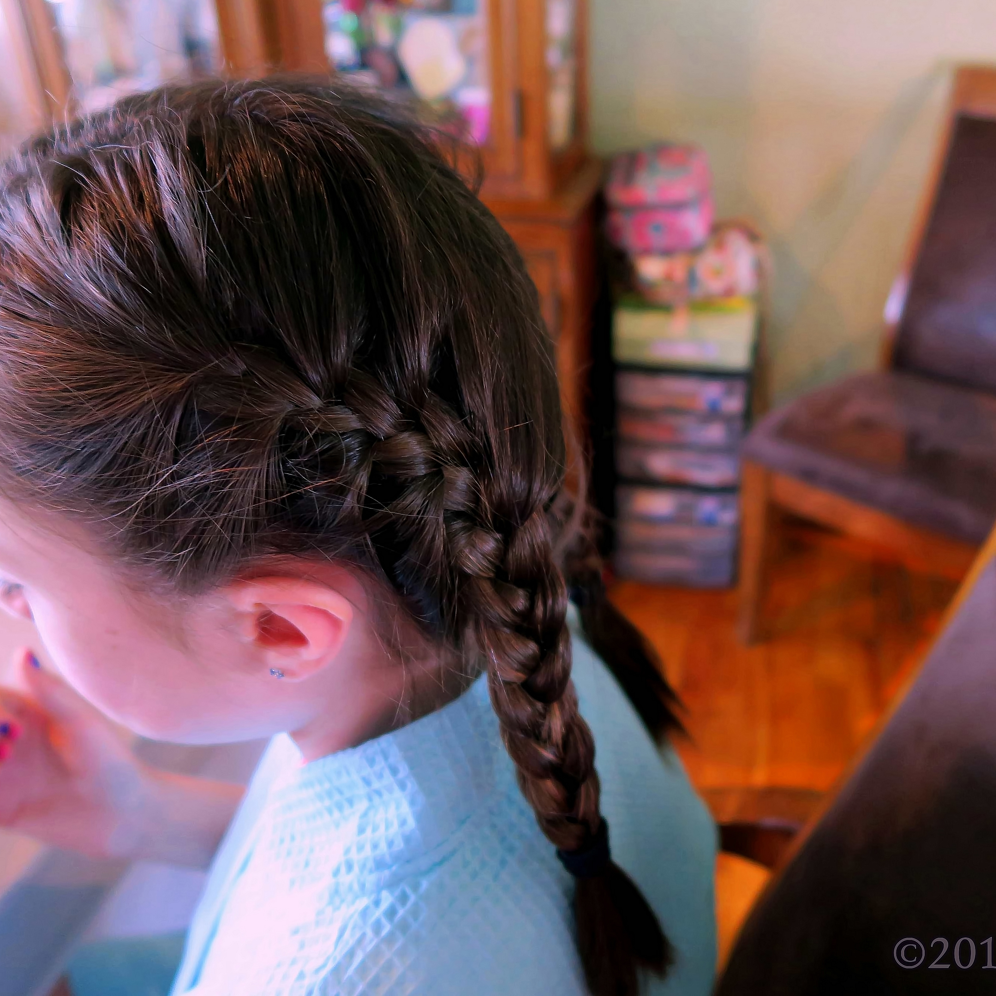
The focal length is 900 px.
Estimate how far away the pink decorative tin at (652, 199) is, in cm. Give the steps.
Endpoints: (658, 144), (658, 254)
Real span: about 21.3 cm
Span in pixels = 254 - 144 = 110 px
Distance from the camera = focal length * real span / span in pixels = 900 * 21.3 / 110 = 174.3 cm
